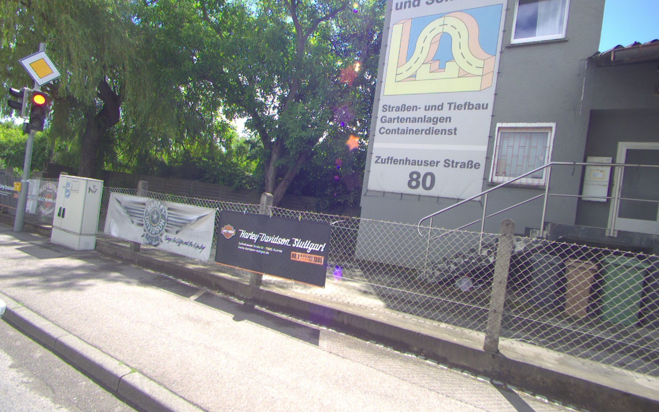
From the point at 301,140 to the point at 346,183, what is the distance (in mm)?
3816

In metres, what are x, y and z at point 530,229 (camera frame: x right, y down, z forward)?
(4.52, 0.51, 7.77)

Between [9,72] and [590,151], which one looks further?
[9,72]

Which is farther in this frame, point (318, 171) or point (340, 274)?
point (318, 171)

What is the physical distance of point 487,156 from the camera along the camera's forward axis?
838cm

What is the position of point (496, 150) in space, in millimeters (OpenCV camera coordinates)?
(4003, -1278, 8341)

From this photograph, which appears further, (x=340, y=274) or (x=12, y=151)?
(x=12, y=151)

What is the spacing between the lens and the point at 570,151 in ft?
24.8

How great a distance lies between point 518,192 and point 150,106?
13.8 metres

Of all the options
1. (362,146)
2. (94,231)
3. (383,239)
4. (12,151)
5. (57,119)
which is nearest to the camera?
(94,231)

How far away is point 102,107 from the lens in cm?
1875

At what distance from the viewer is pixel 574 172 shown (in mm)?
7504

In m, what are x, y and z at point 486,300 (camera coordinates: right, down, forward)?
(2.85, 1.66, 6.25)

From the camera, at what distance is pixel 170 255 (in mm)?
7108

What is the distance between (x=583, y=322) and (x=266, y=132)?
587 inches

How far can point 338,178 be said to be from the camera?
57.8ft

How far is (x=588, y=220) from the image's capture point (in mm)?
7686

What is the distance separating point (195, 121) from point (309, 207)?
916 centimetres

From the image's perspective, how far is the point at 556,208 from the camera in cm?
759

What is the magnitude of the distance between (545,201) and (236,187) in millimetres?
13872

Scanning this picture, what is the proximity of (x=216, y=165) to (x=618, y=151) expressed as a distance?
56.1ft

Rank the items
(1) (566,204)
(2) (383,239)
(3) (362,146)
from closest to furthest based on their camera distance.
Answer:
(1) (566,204) → (2) (383,239) → (3) (362,146)

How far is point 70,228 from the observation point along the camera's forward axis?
6827 millimetres
